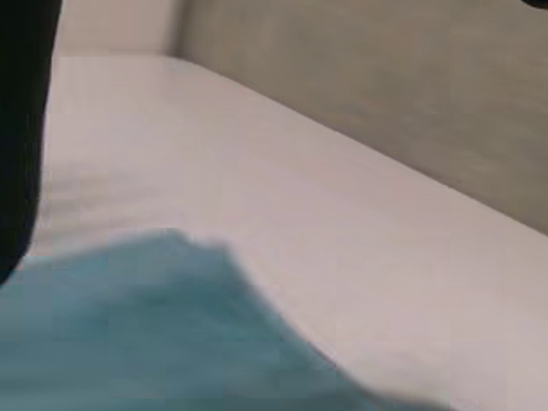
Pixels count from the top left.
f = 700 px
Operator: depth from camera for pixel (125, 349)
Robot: Approx. 343 mm
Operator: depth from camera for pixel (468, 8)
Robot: Approx. 650 mm
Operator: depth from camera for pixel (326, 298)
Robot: Approx. 435 mm
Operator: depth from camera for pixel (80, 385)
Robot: Approx. 312 mm
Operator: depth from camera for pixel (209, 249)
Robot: Approx. 457 mm
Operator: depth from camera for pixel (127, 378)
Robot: Approx. 323 mm
